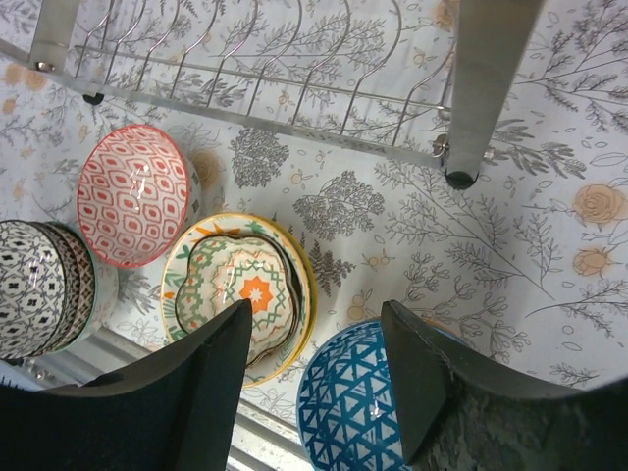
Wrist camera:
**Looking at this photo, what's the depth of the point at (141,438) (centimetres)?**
Its depth is about 6.2 centimetres.

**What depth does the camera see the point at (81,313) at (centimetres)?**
Roughly 31.1 centimetres from the viewpoint.

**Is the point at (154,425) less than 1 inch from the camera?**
no

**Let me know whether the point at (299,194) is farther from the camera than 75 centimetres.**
no

